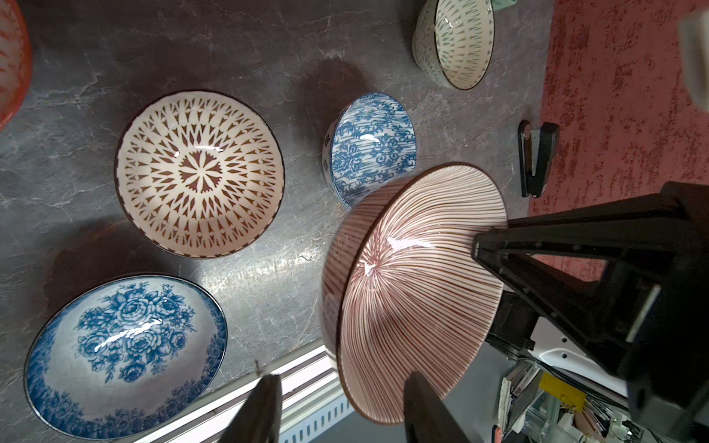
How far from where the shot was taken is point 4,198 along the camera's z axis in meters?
0.182

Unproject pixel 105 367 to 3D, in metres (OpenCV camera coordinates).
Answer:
(-0.198, 0.108, 0.220)

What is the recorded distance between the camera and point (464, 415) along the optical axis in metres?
0.671

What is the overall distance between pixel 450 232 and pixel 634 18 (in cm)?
67.7

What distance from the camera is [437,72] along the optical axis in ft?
1.120

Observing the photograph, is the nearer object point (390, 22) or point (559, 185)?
point (390, 22)

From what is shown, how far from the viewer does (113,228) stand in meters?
0.219

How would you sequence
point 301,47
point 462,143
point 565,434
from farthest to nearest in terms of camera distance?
1. point 565,434
2. point 462,143
3. point 301,47

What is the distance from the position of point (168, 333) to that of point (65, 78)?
196mm

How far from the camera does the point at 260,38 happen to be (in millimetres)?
262

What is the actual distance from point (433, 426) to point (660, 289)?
0.355 feet

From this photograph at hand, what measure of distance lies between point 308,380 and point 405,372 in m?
0.274

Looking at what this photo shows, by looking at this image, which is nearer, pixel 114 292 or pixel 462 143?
pixel 114 292

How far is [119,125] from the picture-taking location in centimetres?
21.1

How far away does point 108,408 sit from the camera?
0.208 m

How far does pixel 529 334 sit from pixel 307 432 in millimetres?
323

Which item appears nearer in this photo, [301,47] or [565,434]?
[301,47]

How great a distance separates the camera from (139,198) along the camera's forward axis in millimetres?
197

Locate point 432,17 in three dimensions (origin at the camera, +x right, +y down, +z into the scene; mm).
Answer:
(82, -203, 313)

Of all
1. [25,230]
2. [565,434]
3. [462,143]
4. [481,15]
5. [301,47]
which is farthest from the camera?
[565,434]

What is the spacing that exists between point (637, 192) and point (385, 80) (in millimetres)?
556

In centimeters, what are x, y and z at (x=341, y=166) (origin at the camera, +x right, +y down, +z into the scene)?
(-1.6, -5.9, 33.1)

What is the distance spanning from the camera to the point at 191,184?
23.6cm
